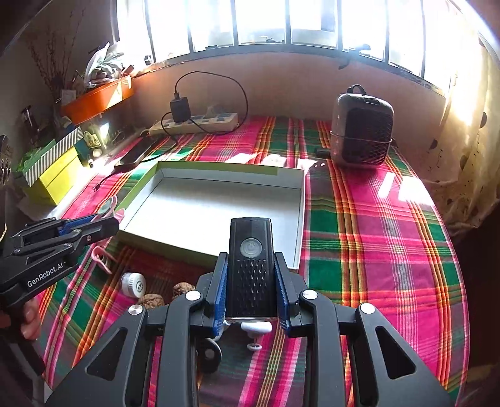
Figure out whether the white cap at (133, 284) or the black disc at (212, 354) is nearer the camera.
The black disc is closer.
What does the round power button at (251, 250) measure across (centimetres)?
Best guess: 1.3cm.
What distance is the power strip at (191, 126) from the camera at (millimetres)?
450mm from the camera.
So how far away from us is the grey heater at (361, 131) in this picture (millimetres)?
252mm or so.
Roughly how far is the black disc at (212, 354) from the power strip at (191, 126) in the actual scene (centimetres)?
48.1cm
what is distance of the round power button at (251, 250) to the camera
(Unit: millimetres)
The camera is 110mm from the round power button at (251, 250).
